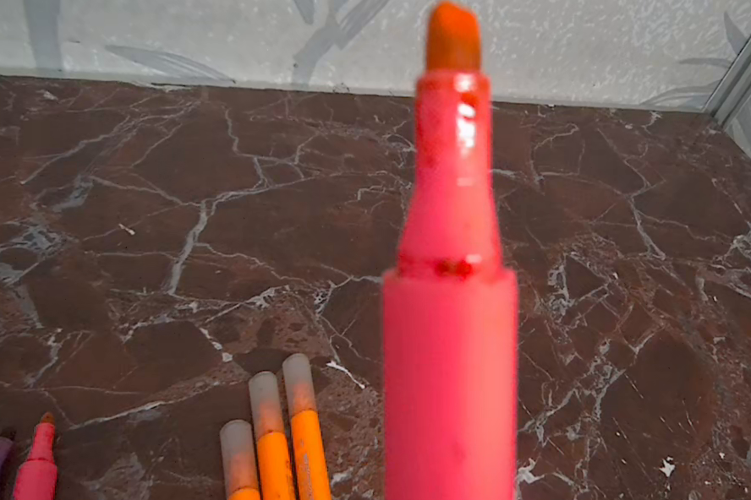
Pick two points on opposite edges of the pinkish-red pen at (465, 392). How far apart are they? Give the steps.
Physical size ≈ 1.5 cm
Edges: (384, 392), (517, 392)
Apparent size = 517 − 384 = 133 px
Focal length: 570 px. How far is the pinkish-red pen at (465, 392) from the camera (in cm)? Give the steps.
Distance from the camera = focal length × physical size ÷ apparent size = 570 × 1.5 ÷ 133 = 6.4 cm
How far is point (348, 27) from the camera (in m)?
0.544
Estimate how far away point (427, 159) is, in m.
0.061
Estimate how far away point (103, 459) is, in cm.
27.9
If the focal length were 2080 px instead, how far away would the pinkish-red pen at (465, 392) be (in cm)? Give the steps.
Distance from the camera = focal length × physical size ÷ apparent size = 2080 × 1.5 ÷ 133 = 23.5 cm
